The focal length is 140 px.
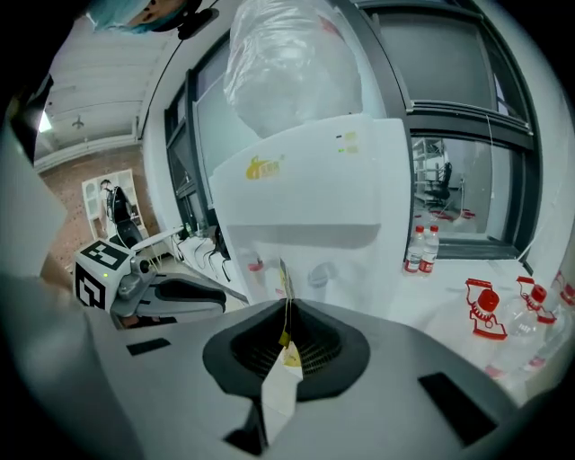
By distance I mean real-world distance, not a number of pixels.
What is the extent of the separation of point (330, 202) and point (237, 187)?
0.458ft

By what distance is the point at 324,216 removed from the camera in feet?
0.457

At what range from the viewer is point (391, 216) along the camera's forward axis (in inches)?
4.32

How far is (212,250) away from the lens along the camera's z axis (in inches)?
49.97

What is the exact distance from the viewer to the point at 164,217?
182.4 centimetres

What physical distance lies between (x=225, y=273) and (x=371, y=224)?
1.200 metres

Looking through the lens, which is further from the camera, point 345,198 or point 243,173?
point 243,173

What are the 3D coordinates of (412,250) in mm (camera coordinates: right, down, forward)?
(514, 74, 443)

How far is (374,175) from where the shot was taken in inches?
4.01

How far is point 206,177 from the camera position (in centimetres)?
139.4

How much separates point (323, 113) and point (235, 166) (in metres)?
0.157

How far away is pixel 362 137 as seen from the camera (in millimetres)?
95

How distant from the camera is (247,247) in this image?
258mm

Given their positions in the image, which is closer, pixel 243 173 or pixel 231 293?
pixel 243 173

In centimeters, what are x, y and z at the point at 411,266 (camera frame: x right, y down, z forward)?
(52.0, 14.4, 44.6)

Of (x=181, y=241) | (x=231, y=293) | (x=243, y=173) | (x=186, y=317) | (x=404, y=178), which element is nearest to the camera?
(x=404, y=178)

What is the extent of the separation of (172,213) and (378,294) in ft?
9.151

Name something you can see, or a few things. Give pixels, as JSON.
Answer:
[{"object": "packet", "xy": [286, 279]}]
